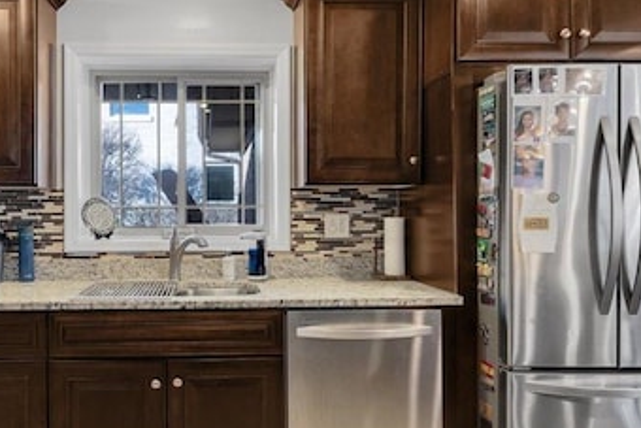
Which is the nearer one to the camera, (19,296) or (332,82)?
(19,296)

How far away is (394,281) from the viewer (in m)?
2.97

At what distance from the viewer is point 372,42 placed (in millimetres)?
2834

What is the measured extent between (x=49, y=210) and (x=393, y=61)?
182cm

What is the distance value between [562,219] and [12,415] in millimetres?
2183

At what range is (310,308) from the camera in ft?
7.81

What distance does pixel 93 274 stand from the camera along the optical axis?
113 inches

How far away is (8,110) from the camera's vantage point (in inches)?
96.9

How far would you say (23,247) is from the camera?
8.81ft

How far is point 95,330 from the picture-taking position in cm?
221

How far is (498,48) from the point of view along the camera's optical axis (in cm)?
255

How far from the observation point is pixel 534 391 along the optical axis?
231cm

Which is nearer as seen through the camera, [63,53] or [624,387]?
[624,387]

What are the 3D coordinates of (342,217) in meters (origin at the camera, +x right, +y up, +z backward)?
(0.09, -0.02, -3.11)

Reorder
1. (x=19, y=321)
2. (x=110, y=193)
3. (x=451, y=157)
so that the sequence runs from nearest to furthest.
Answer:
(x=19, y=321) → (x=451, y=157) → (x=110, y=193)

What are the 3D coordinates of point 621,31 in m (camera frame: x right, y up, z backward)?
(1.18, 0.73, -2.65)

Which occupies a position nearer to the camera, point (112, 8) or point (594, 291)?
point (594, 291)

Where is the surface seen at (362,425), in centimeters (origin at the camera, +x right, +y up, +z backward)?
(15, -84, -241)

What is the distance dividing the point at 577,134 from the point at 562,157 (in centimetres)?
9

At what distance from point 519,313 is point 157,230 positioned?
1795 millimetres

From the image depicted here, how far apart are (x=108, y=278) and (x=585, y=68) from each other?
2.24 m

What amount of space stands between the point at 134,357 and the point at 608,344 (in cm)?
174

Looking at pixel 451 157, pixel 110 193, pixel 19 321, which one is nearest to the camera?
pixel 19 321
